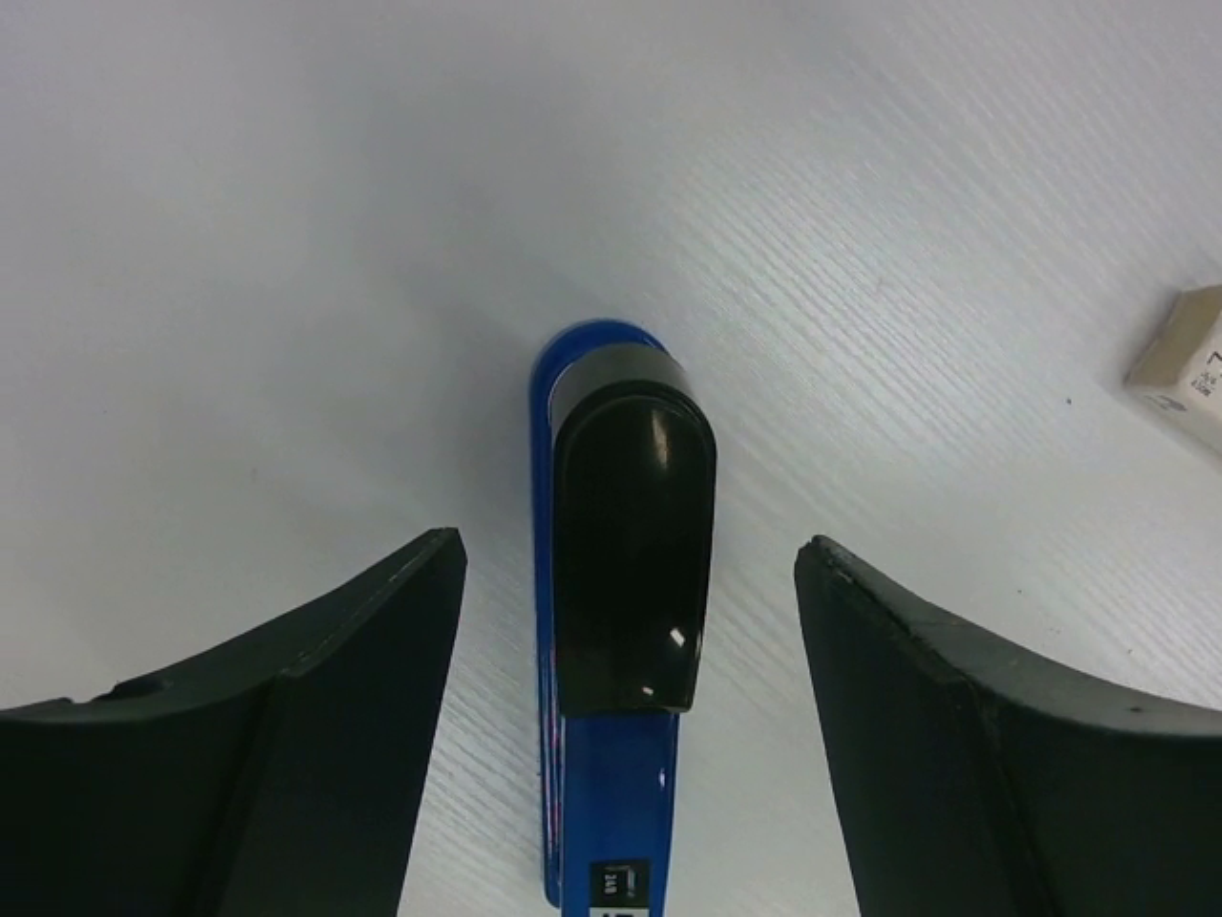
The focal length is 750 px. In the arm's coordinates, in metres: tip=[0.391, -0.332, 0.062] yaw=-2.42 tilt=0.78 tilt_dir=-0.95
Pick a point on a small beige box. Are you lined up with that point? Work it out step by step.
Small beige box: at (1177, 373)
Where the gripper would land if lowered straight down: (625, 555)
Offset right in the picture ≈ 0.141 m
Offset up in the picture ≈ 0.037 m
Picture right, in the arm's axes = (cos(yaw), sin(yaw)) = (cos(-2.42), sin(-2.42)) = (-0.751, -0.661)
Picture up, in the arm's axes = (-sin(yaw), cos(yaw)) = (0.661, -0.751)
Move = offset right × picture right + offset up × picture up = 0.141 × (-0.751, -0.661) + 0.037 × (0.661, -0.751) = (-0.081, -0.121) m
Target = tip + move = (0.391, -0.332) + (-0.081, -0.121) = (0.310, -0.453) m
Length of the move = √((-0.081)² + (-0.121)²) = 0.146 m
Lined up (within 0.02 m)? 0.146 ≥ 0.02, so no
